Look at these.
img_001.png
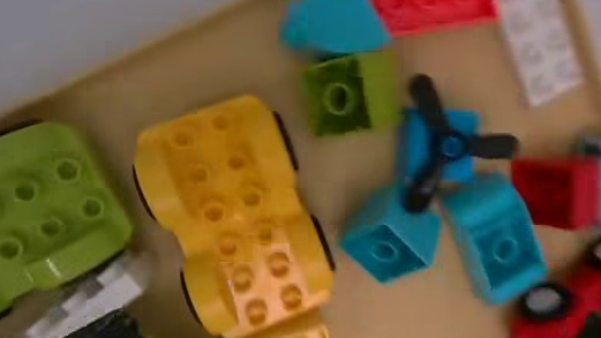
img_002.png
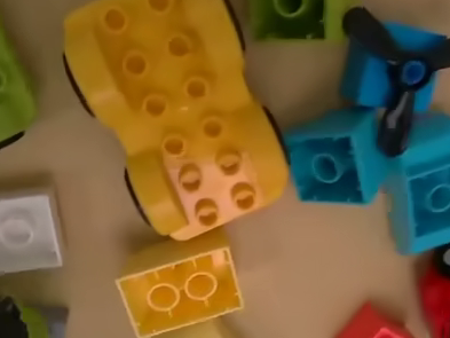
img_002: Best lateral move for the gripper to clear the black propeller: left.
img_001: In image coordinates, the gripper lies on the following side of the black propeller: left.
